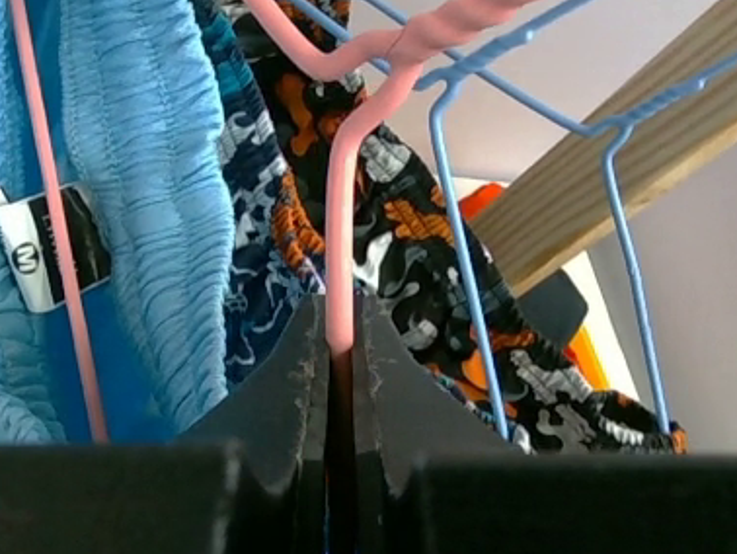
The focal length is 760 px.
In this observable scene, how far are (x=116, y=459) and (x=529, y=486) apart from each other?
1.9 centimetres

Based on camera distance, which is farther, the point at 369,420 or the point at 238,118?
the point at 238,118

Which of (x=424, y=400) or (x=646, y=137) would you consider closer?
(x=424, y=400)

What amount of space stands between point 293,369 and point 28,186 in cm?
12.0

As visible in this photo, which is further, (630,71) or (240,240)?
(630,71)

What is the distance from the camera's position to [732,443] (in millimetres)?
929

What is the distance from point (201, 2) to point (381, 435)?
271mm

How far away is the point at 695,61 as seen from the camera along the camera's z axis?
0.291m

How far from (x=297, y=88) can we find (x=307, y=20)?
0.125 ft

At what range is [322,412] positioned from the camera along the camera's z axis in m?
0.094

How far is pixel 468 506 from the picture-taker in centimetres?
3.5

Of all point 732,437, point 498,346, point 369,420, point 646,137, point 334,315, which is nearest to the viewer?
point 369,420

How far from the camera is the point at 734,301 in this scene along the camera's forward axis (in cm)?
92.5

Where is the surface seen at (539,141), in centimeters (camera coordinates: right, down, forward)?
(20.3, -16.5, 91.0)

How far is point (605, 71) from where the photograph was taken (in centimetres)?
79.7

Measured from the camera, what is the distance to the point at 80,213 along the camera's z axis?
0.614 ft

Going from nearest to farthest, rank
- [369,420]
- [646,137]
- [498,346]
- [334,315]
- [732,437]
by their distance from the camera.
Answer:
[369,420] < [334,315] < [646,137] < [498,346] < [732,437]

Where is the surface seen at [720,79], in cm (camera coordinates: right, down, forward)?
(13.1, -7.4, 28.3)

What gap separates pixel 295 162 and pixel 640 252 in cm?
76.1

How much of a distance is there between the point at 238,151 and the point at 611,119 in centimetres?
15.2

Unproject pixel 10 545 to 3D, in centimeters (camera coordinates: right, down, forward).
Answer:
(-1.5, 1.1, 3.3)

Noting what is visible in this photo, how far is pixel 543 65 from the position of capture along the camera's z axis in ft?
2.502

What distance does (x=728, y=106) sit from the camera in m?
0.282
